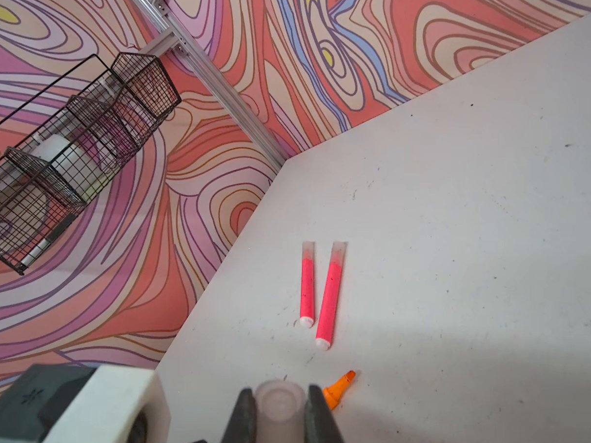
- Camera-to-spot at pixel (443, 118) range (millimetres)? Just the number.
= 465
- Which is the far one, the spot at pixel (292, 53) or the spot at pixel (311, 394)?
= spot at pixel (292, 53)
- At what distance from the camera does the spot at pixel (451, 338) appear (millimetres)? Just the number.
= 256
